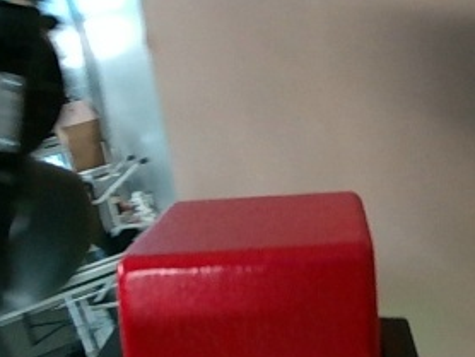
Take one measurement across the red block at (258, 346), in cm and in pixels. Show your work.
Actual span ~ 5.0 cm
Opposite edges: (124, 354), (378, 339)
Span in the image = sqrt((378 - 124)**2 + (354 - 339)**2) = 254 px
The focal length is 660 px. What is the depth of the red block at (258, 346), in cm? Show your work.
Distance = focal length * actual span / span in the image = 660 * 5.0 / 254 = 13.0 cm
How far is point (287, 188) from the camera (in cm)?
94.5
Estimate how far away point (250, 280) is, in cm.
12.6
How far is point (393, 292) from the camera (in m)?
0.76
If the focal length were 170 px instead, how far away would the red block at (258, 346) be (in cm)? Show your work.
Distance = focal length * actual span / span in the image = 170 * 5.0 / 254 = 3.3 cm
